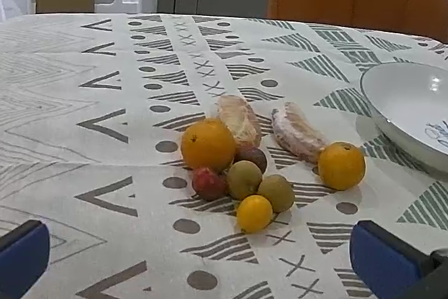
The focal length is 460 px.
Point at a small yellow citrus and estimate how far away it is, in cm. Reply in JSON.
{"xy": [254, 213], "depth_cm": 29.5}
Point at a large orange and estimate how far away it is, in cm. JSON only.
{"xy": [208, 143], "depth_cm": 33.3}
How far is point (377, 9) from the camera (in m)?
0.951
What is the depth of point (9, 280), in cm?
10.7
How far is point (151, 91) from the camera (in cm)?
44.0
